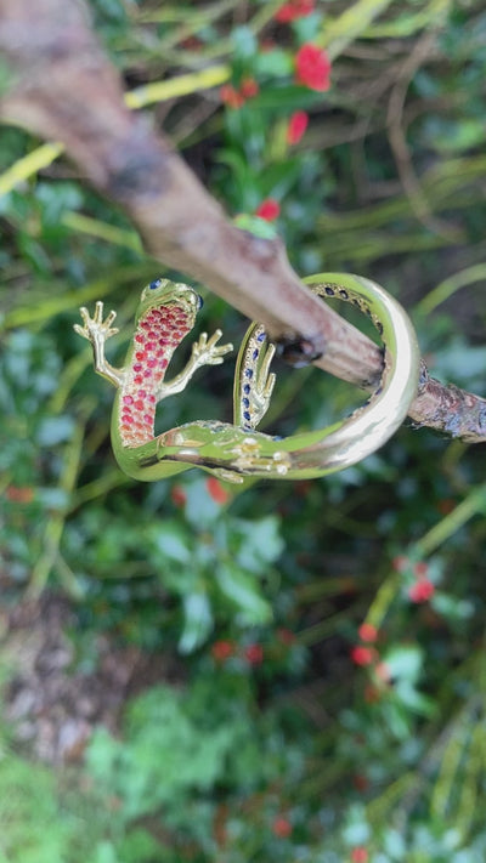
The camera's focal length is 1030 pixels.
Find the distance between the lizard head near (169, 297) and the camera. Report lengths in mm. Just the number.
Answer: 126
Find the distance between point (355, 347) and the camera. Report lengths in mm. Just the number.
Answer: 108
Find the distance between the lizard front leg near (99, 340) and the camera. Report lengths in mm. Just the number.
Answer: 139
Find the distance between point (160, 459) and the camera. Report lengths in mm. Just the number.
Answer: 120
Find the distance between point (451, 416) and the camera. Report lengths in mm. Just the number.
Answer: 124
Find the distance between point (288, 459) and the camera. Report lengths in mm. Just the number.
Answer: 107
